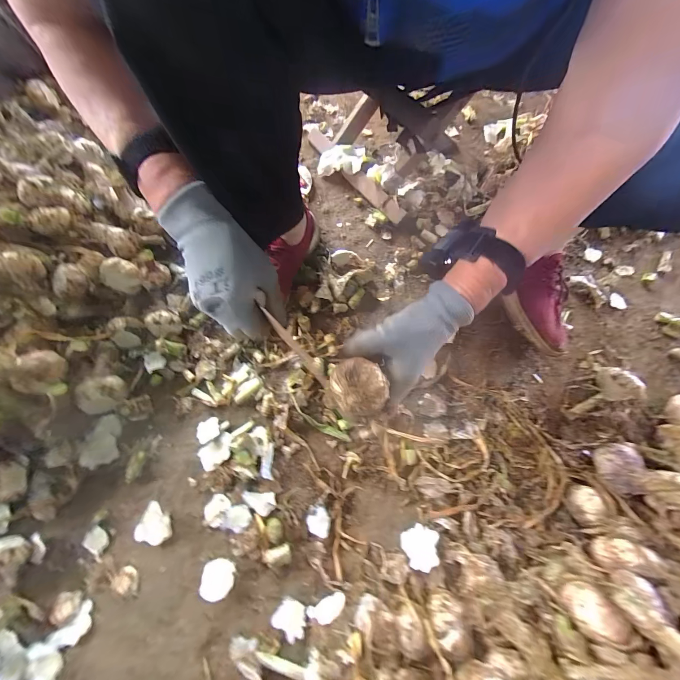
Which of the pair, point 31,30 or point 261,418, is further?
point 261,418

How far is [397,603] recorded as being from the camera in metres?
0.345

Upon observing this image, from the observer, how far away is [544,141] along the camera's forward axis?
0.249 meters

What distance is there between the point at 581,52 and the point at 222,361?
479 millimetres

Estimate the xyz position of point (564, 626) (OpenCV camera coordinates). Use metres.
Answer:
(0.216, 0.276, 0.283)

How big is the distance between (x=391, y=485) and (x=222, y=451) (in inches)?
9.06

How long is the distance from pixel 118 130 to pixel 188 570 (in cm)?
45.9

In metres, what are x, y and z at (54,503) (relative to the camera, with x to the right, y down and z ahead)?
(-0.345, 0.197, 0.356)

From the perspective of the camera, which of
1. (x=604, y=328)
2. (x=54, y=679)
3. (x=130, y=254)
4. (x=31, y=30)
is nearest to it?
(x=31, y=30)

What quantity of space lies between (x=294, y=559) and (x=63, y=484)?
0.997 feet

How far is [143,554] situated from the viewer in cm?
35.0

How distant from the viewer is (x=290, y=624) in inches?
13.25

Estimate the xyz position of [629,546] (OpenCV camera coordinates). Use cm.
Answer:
(30.5, 21.7, 31.0)

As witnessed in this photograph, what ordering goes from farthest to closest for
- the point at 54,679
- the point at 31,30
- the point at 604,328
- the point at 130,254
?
the point at 604,328 > the point at 130,254 > the point at 54,679 > the point at 31,30

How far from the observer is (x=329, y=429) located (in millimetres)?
410

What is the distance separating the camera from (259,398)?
41.4cm

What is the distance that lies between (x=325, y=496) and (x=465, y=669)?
8.13 inches

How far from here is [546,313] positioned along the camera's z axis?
431 millimetres

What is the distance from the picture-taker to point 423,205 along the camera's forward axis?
1.760 feet

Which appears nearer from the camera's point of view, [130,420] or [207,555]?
[207,555]

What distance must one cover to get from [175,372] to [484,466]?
448mm

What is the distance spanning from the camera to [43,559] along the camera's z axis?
342 mm

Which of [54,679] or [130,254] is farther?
[130,254]
